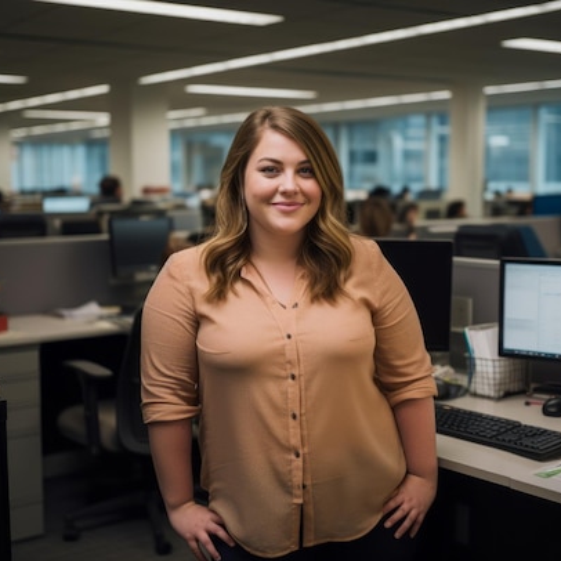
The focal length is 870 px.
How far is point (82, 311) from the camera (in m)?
3.849
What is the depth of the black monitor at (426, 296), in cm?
253.7
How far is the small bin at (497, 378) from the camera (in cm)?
246.0
